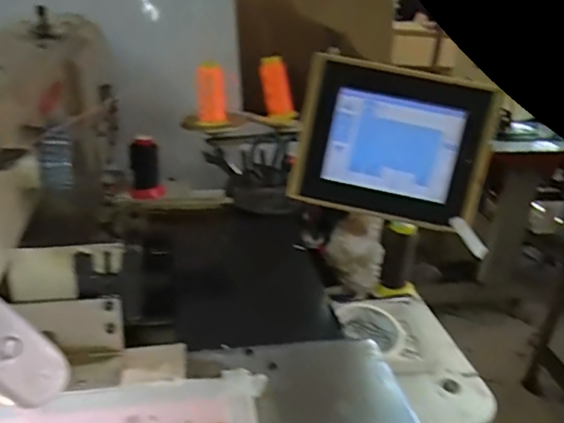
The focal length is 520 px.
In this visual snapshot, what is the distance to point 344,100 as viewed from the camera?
480 mm

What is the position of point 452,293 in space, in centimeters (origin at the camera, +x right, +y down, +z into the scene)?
(62.6, 30.0, 189.9)

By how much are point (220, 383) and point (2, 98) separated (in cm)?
29.9

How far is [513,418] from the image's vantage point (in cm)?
157.6

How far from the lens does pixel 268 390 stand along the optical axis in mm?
461

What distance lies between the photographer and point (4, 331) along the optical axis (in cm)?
24.7

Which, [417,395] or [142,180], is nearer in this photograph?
[417,395]

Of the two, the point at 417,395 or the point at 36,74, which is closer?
the point at 36,74

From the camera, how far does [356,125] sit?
1.594 ft

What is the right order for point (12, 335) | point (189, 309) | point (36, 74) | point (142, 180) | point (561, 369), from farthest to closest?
point (561, 369) > point (142, 180) > point (189, 309) > point (36, 74) > point (12, 335)

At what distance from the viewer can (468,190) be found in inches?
18.66

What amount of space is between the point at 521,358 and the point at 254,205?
50.20 inches

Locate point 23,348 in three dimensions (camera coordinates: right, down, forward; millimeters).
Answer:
(-126, 67, 252)

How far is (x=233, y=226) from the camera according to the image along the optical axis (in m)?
0.752

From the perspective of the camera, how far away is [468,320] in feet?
6.285

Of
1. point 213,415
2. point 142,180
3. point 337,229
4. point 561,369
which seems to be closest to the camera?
point 213,415

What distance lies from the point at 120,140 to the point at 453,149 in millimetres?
773

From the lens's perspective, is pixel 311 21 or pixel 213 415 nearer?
pixel 213 415

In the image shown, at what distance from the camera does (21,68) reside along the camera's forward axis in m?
0.518

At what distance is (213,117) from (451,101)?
0.572 meters

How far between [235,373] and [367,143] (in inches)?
9.71

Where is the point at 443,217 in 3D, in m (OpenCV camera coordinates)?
(0.150, 0.005, 0.480)

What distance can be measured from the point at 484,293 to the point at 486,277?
0.213 feet
